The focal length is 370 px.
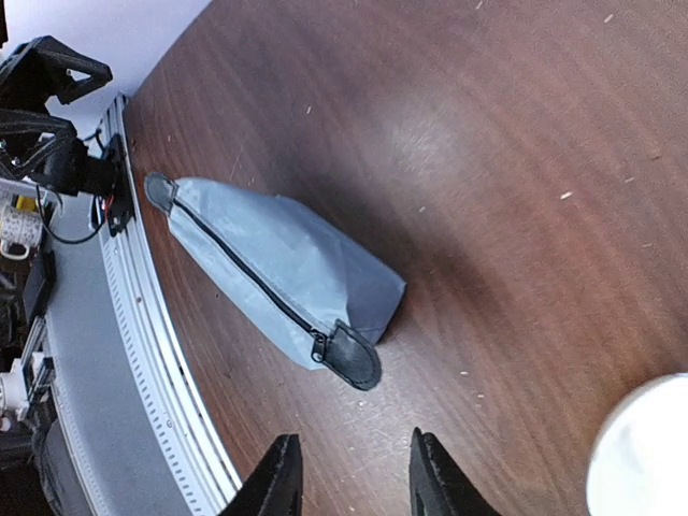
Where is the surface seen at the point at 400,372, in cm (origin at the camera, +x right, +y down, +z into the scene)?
(4.0, 9.2, 27.6)

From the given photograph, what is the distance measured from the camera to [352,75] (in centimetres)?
32.9

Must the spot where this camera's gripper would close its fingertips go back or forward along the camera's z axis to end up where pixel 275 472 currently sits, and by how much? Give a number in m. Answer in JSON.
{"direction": "back", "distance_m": 0.021}

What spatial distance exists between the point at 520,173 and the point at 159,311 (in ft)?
1.427

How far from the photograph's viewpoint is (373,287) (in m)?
0.237

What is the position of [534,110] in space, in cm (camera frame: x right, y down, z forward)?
(14.7, -11.5, 24.8)

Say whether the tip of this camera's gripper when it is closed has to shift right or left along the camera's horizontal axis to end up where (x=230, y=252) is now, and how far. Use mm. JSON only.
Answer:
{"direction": "left", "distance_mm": 83}

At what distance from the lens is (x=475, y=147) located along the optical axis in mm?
268

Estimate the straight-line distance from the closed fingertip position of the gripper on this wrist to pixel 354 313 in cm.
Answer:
11.3

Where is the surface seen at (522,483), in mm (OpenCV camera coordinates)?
(133, 174, 219)

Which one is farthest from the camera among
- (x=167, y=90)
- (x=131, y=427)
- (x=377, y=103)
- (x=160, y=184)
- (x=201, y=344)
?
(x=167, y=90)

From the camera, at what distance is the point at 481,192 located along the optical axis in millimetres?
263

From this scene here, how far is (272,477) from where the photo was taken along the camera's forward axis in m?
0.069

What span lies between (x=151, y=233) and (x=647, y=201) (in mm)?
551

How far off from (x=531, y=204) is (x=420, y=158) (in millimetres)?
97

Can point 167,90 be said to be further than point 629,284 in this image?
Yes

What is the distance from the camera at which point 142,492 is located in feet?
1.389

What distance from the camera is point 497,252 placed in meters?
0.253

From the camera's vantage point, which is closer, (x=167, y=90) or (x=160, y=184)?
(x=160, y=184)

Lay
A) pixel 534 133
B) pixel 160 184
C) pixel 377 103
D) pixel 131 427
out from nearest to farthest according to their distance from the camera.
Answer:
pixel 534 133
pixel 160 184
pixel 377 103
pixel 131 427

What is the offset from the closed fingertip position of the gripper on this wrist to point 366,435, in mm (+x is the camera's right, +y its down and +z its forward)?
(12, 97, 191)

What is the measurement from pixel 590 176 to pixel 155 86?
0.624 metres

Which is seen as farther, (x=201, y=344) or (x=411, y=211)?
(x=201, y=344)

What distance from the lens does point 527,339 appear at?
0.775 ft

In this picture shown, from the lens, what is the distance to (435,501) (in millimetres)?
66

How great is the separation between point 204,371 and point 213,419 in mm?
57

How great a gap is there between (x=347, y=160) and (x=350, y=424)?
23.1 centimetres
